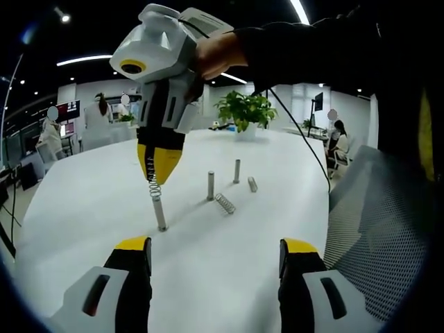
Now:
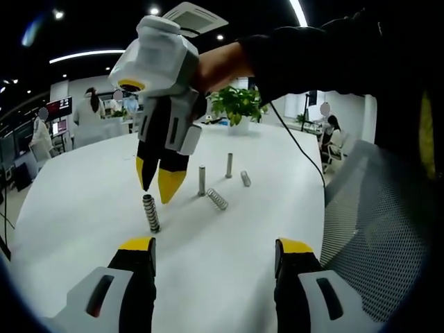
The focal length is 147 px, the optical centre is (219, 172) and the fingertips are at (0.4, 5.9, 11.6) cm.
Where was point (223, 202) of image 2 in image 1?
[231, 206]
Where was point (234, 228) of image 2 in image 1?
[241, 231]
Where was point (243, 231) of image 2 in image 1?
[249, 234]
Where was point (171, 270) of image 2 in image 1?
[173, 272]
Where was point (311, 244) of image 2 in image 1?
[316, 244]
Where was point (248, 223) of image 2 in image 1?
[254, 226]
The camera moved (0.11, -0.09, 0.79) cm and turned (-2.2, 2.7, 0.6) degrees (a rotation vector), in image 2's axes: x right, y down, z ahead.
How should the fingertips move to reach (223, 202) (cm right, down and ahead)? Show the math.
Same point in image 1: (231, 206)
Lens distortion: small
Corrected for the turn = (231, 206) rotated by (2.2, -2.7, -0.6) degrees = (224, 200)
Shift in y = 200 - 202 = -2 px, too small to triangulate
Depth by eye ~ 24.8 cm
Right of the camera = (x - centre x) * depth / focal length = (223 - 219) * 24.8 / 147 = 0.7 cm
Down from the camera = (y - centre y) * depth / focal length = (202 - 172) * 24.8 / 147 = 5.1 cm
Offset = (right, down, depth) - fingertips = (0.7, 5.1, 24.8) - (0.4, 5.9, 11.6) = (0.3, -0.8, 13.2) cm
If I closed now, would that point be between the fingertips? no
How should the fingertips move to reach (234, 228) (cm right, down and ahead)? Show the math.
Same point in image 1: (241, 231)
Lens distortion: small
Corrected for the turn = (241, 231) rotated by (2.2, -2.7, -0.6) degrees = (234, 224)
Shift in y = 224 - 228 = -4 px, too small to triangulate
Depth by eye ~ 20.2 cm
Right of the camera ~ 2.3 cm
Down from the camera ~ 8.2 cm
Offset = (right, down, depth) - fingertips = (2.3, 8.2, 20.2) - (0.4, 5.9, 11.6) = (1.9, 2.3, 8.6) cm
If I closed now, would that point be between the fingertips? no
